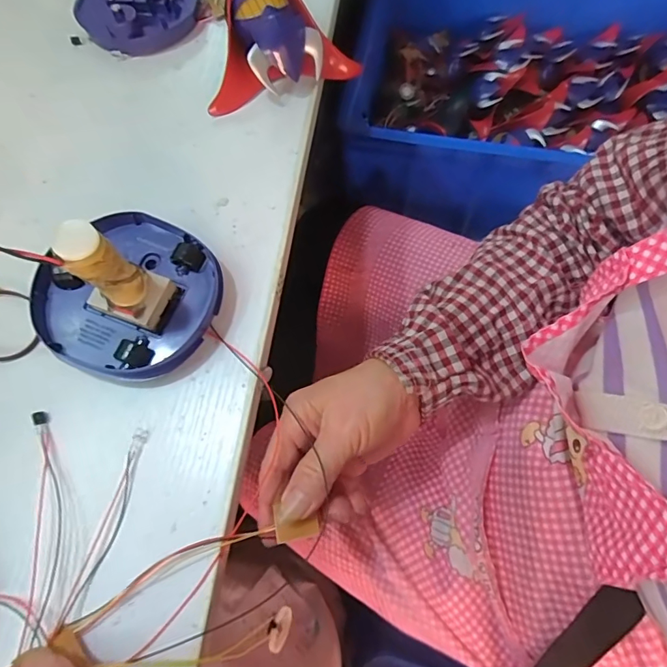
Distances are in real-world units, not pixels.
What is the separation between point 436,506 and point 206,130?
36.9 cm

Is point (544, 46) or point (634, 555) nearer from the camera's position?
point (634, 555)

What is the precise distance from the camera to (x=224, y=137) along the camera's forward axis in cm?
36.0

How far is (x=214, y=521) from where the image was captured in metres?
0.272

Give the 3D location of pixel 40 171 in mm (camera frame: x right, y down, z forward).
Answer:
(-227, -127, 358)

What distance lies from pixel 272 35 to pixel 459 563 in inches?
17.38

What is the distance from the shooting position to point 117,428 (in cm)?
29.3

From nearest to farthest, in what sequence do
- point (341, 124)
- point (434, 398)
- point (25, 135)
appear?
1. point (434, 398)
2. point (25, 135)
3. point (341, 124)

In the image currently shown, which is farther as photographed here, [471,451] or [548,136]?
[548,136]

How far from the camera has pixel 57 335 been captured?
0.292m

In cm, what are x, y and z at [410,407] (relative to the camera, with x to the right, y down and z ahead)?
(5.0, 4.6, 29.3)

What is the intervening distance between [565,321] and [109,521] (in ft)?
0.911

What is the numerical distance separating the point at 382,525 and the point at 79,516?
0.776 feet

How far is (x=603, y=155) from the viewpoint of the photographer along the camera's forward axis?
311 millimetres

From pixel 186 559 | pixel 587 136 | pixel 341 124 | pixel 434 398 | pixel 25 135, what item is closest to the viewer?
pixel 186 559

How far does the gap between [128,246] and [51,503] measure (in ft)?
0.533

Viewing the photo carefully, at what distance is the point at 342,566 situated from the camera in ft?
1.423

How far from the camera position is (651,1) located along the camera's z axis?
67.0cm

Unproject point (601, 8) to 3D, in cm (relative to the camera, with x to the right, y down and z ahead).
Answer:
(44.5, -53.9, 70.4)

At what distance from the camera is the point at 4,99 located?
1.259 ft

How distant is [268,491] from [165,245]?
17.4cm

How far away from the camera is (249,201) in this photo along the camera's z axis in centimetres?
34.4

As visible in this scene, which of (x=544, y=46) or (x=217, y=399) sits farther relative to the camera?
(x=544, y=46)
